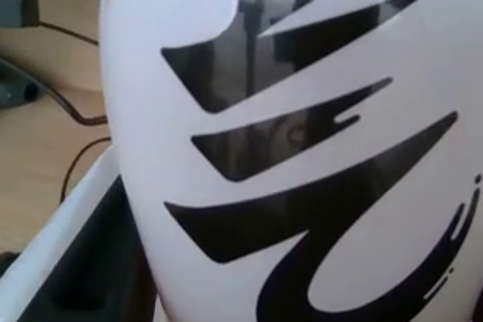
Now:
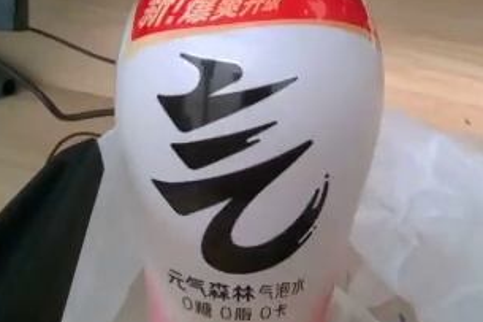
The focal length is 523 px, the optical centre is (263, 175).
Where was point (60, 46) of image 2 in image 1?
[79, 42]
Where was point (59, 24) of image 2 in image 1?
[76, 19]
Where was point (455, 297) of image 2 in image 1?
out of view
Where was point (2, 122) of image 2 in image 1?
[23, 131]
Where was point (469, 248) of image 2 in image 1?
out of view
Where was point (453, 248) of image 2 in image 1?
out of view
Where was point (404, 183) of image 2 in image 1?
out of view
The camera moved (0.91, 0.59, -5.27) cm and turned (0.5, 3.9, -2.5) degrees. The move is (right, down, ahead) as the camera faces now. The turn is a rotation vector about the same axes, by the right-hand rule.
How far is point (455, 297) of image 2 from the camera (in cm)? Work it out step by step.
Match in image 1: out of view, so can't triangulate
Depth by eye: about 25.3 cm
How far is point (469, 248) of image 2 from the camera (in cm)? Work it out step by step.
Match in image 1: out of view, so can't triangulate
Depth by eye: about 26.0 cm
